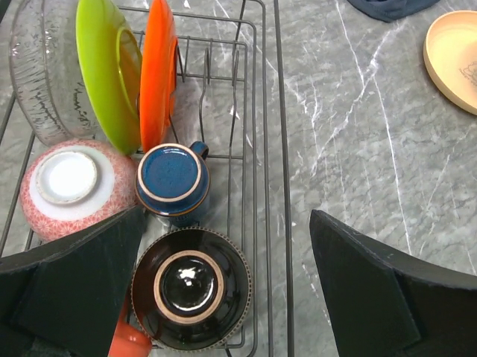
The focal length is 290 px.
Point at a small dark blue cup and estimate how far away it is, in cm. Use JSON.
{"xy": [173, 182], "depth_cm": 22.9}
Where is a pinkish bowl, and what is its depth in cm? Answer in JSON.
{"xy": [80, 182], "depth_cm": 24.3}
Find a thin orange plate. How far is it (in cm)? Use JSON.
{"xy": [158, 72], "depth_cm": 23.1}
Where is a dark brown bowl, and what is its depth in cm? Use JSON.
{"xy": [191, 291], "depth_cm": 22.0}
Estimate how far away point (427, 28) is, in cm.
47.5
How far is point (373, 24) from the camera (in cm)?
46.3
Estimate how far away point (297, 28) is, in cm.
44.2
